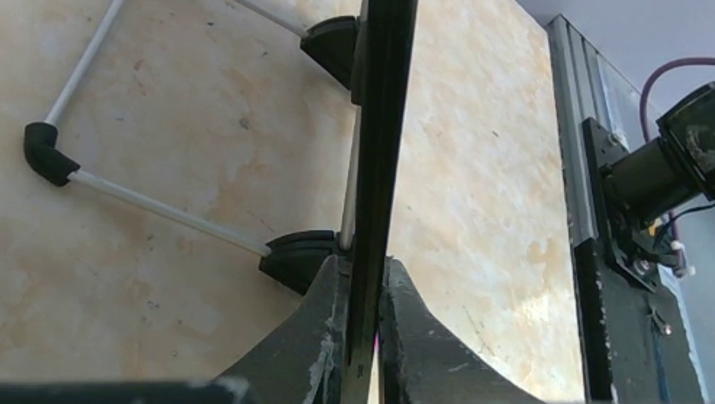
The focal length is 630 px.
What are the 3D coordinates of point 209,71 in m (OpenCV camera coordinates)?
(-0.074, -0.066, 0.314)

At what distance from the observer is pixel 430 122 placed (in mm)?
438

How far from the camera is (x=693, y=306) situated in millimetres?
577

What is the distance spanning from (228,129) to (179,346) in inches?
4.51

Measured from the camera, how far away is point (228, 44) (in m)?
0.335

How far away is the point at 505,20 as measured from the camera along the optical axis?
2.147ft

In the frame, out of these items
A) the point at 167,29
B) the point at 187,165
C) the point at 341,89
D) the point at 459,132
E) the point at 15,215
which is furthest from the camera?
the point at 459,132

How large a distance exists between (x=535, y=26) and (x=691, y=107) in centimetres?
26.2

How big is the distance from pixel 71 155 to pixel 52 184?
0.63 inches

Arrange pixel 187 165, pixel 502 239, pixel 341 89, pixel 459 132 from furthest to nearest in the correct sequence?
pixel 459 132
pixel 502 239
pixel 341 89
pixel 187 165

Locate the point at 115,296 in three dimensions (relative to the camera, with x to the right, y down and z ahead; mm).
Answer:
(-86, 33, 222)

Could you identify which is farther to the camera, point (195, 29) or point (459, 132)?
point (459, 132)

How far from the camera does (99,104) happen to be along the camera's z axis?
260mm

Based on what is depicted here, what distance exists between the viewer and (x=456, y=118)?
1.530 feet

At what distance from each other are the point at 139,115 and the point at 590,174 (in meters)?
0.418

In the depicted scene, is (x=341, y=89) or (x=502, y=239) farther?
(x=502, y=239)

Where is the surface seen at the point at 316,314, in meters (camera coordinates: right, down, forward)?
(-0.007, 0.019, 0.107)

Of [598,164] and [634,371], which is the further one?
[598,164]

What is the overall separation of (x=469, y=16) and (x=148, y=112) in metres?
0.399

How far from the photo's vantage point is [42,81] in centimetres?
24.7

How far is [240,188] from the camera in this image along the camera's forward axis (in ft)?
0.942

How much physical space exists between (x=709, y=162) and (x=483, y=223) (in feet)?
0.695

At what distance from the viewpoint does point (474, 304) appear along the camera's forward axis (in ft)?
1.188
